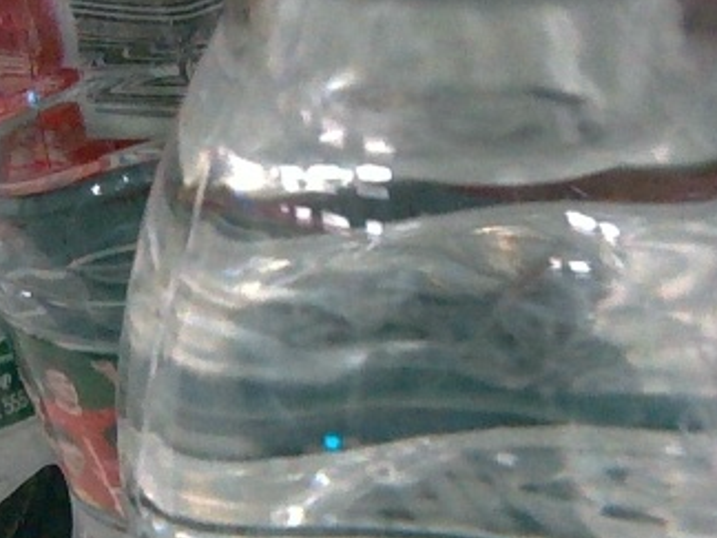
Which sits in front relative to the camera, the surface at <67, 342> or the surface at <113, 18>?
It's the surface at <113, 18>.
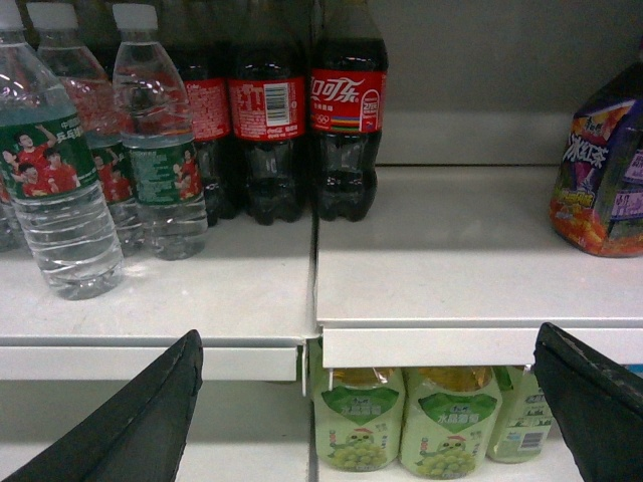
Which sits in front relative to the camera, the surface at <577, 161> or the surface at <623, 309>?
It's the surface at <623, 309>.
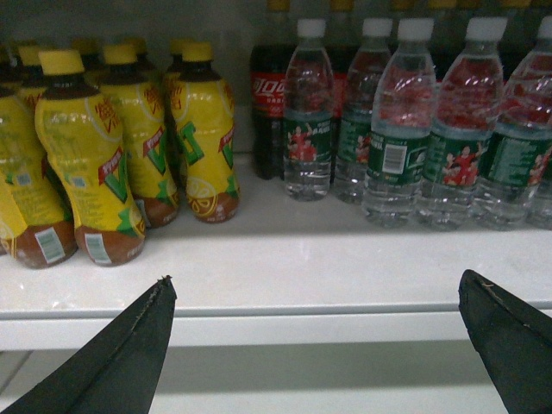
Which sits in front relative to the camera, the surface at <271, 84> or the surface at <9, 219>?
It's the surface at <9, 219>.
